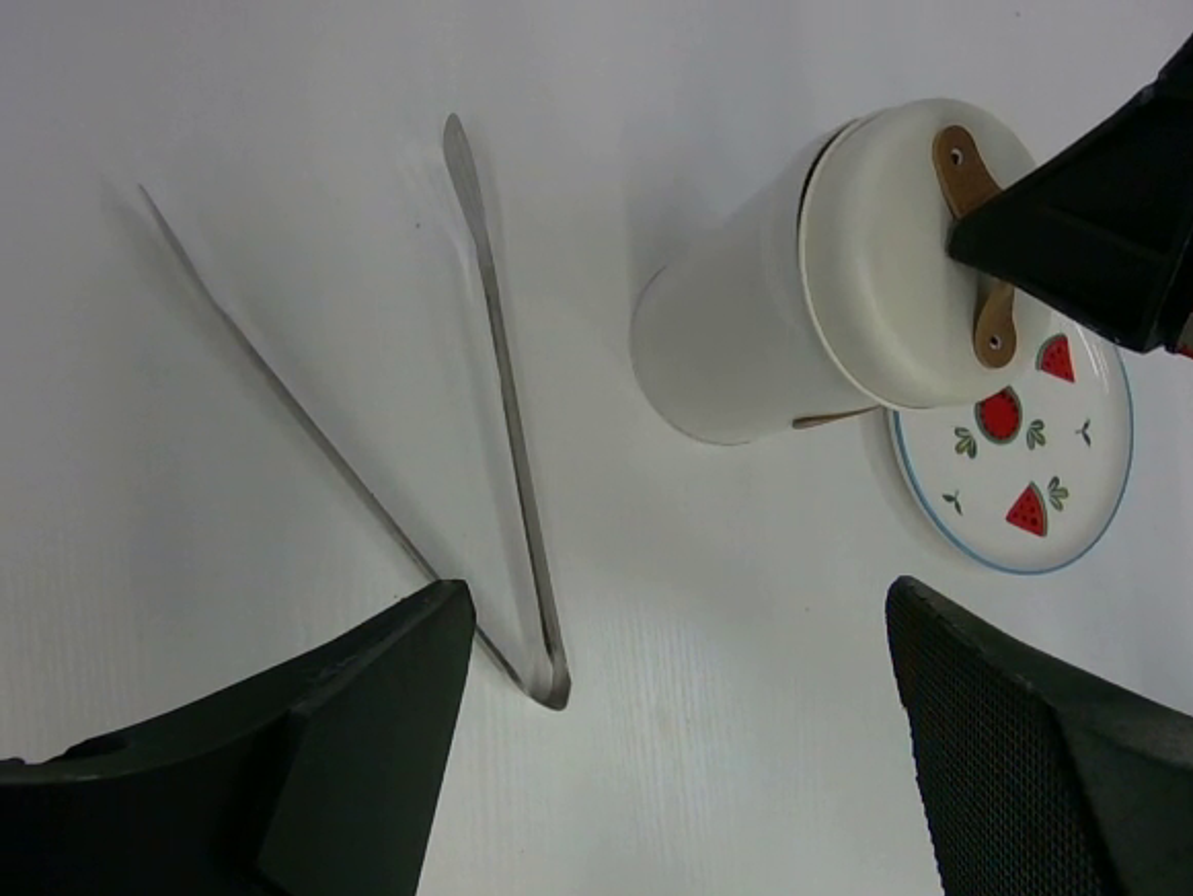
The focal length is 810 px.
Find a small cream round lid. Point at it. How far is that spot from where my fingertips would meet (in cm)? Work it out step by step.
Where the fingertips would meet: pixel (672, 598), depth ≈ 14.9 cm
Small cream round lid: pixel (892, 307), depth ≈ 25.9 cm
Ahead = object depth - fingertip depth = 25.9 - 14.9 = 11.0 cm
Right of the fingertips ≈ 7.2 cm
Down from the fingertips ≈ -8.0 cm
Total distance = √(ahead² + right² + down²) = √(11.0² + 7.2² + (-8.0)²) = 15.4 cm
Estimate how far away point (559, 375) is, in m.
0.398
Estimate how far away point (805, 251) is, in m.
0.271
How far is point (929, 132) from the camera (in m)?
0.264
